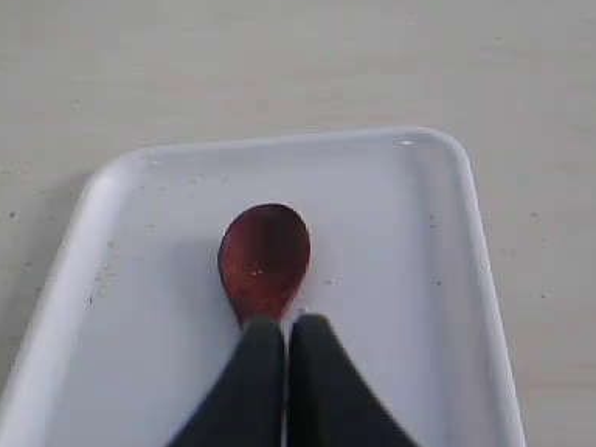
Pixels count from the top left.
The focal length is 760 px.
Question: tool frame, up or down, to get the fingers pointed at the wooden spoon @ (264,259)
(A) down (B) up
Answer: A

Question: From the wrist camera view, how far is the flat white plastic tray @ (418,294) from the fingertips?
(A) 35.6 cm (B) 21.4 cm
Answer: B

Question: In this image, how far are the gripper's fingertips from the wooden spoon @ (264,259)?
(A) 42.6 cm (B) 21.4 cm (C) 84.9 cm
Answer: B

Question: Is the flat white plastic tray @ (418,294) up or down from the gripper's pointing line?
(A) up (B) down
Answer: B

